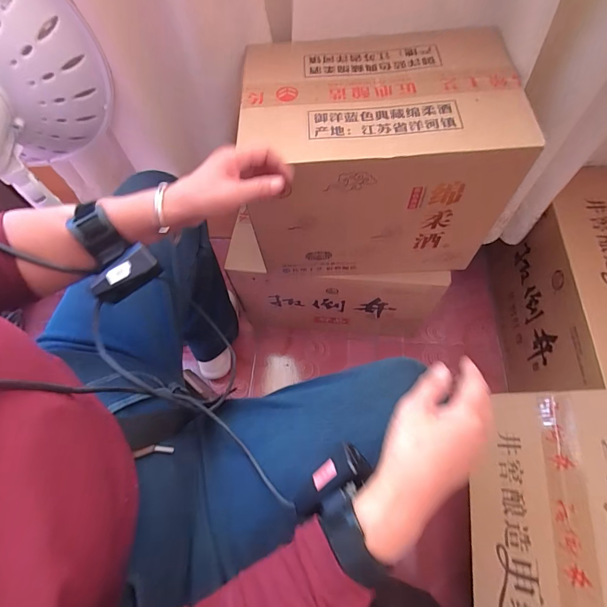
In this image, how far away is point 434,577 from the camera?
2.315 feet

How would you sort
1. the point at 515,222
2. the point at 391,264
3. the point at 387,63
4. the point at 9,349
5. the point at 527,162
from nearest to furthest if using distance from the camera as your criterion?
the point at 9,349 < the point at 527,162 < the point at 387,63 < the point at 391,264 < the point at 515,222

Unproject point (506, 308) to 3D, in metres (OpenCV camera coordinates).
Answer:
(0.498, 0.012, 0.873)

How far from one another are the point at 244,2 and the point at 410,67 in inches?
10.61

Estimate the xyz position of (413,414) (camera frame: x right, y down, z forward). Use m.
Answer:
(0.089, 0.089, 0.286)

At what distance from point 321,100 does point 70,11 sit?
1.245 feet

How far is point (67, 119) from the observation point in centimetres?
57.2

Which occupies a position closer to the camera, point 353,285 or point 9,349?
point 9,349

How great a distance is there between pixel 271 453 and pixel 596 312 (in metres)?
0.60

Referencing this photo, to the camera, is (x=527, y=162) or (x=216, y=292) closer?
(x=527, y=162)

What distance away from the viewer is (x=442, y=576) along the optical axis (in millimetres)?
698

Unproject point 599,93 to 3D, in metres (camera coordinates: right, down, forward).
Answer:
(0.416, -0.295, 0.499)

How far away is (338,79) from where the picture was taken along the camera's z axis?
20.18 inches

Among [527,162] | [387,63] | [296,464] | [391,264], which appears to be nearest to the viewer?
[296,464]

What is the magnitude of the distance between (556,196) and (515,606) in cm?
69.3

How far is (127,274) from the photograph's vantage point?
1.159 ft

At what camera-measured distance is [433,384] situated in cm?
31.0

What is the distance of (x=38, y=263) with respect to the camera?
34.1 centimetres

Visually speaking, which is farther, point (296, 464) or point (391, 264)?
point (391, 264)

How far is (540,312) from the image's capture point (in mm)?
745

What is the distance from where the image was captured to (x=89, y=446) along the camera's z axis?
9.98 inches

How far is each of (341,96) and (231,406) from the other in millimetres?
442

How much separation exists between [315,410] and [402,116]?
0.39m
